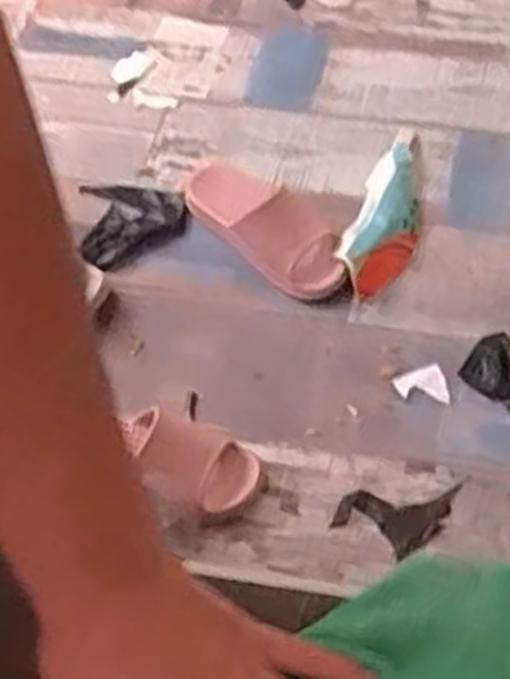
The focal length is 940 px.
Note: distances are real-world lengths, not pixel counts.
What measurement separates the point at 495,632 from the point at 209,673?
13.9cm

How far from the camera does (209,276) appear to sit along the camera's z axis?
120.5 cm

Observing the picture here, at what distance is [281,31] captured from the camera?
1.422m

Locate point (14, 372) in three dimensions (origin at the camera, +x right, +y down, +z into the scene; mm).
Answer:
(-76, 12, 314)

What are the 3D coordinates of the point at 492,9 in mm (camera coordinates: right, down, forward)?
(355, -485, 1436)

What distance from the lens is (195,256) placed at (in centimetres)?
122.0

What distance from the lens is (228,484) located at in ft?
3.295

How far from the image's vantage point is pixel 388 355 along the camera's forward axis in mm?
1099

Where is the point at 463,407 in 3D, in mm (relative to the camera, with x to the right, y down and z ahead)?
(235, 76, 1044)

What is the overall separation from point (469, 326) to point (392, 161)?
0.273 metres

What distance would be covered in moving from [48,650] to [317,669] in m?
0.121

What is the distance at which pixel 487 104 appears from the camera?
134.1 centimetres

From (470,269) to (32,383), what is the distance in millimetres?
898

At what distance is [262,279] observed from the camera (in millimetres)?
1182

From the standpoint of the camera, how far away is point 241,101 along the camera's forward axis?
1346mm

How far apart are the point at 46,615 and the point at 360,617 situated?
5.80 inches

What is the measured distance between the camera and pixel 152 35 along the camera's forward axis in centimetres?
149.5
